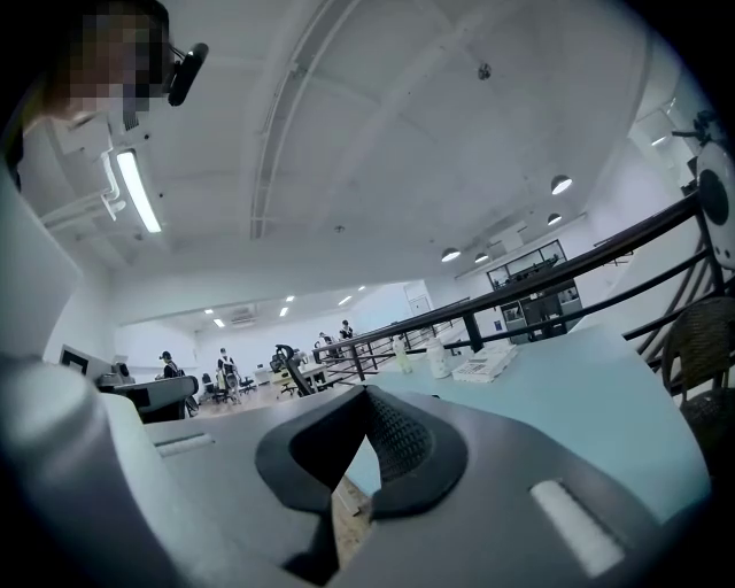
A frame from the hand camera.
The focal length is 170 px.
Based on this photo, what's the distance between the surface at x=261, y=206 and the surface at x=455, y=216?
About 5.03 m
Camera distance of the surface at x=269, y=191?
About 2.18 m
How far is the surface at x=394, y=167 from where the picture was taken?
About 2.70 m
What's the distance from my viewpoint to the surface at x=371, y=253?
About 4.58 m
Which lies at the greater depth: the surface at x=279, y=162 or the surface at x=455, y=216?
The surface at x=455, y=216
